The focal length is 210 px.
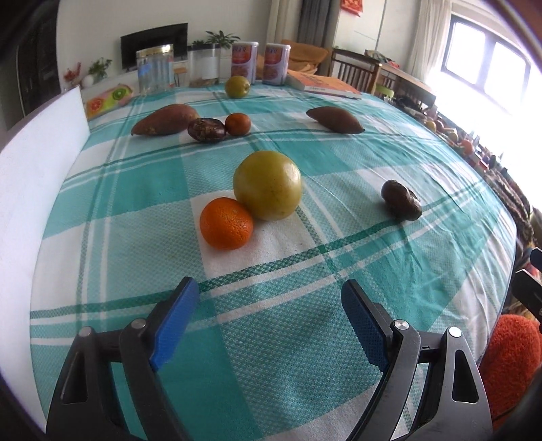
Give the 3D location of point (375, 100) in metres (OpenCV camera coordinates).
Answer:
(0.371, -0.430, 0.561)

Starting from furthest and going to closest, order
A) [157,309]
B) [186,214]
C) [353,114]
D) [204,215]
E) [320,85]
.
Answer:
[320,85] → [353,114] → [186,214] → [204,215] → [157,309]

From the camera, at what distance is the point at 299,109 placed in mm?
339

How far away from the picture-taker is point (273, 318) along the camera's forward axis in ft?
0.357

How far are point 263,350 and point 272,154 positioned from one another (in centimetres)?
12.1

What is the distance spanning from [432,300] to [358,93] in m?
0.585

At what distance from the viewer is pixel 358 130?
27.6 cm

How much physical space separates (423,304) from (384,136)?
12.36 inches

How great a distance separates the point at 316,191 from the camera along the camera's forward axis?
0.605ft

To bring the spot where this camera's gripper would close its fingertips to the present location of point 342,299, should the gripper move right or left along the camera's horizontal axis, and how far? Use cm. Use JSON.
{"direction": "right", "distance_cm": 4.3}

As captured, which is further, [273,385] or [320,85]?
[320,85]

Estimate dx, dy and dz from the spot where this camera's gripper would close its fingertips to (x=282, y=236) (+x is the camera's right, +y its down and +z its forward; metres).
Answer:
(0.010, -0.026, 0.017)

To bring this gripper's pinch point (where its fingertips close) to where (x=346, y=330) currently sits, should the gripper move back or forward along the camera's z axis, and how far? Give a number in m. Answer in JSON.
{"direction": "back", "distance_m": 0.025}

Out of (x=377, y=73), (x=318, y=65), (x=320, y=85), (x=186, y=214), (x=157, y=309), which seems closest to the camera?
(x=157, y=309)

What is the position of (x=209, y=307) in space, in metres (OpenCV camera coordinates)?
(-0.034, 0.047, 0.110)

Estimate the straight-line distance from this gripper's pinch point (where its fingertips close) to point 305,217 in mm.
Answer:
58

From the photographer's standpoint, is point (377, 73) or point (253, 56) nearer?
point (253, 56)

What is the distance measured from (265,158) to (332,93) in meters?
0.478

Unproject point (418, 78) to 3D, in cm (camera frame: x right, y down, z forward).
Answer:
(218.8, -213.6, 187.5)

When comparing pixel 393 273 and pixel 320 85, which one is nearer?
pixel 393 273

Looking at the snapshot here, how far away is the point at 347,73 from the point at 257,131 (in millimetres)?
2216

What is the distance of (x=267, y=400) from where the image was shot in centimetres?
7.8

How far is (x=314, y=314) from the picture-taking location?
0.365 ft

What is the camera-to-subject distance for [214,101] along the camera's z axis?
0.329m

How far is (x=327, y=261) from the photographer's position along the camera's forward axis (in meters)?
0.137

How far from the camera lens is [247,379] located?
0.278 feet

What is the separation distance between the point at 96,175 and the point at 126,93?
29.5cm
